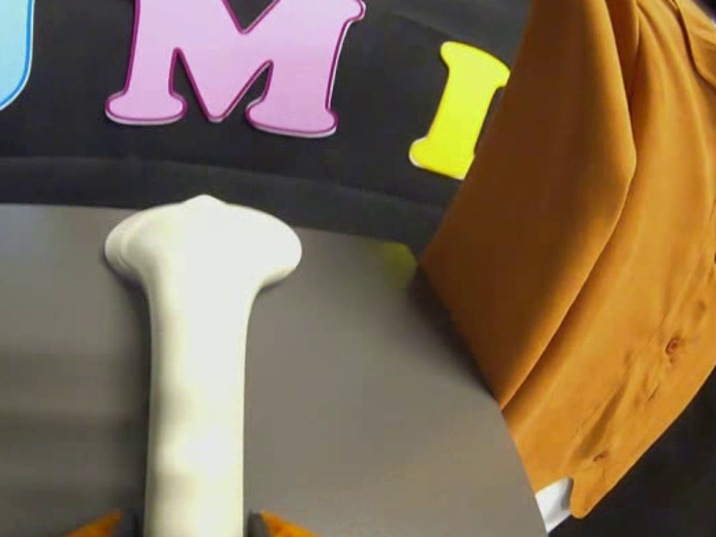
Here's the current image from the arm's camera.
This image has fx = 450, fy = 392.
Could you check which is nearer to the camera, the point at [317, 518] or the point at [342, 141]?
point at [317, 518]
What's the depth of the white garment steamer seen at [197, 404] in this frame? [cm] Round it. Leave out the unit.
15
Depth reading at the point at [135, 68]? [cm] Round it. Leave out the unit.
53
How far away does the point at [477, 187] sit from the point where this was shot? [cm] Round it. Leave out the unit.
29
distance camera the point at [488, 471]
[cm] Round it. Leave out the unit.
21
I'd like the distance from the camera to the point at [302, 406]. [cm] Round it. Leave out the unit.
20
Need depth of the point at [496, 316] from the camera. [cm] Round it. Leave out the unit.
27
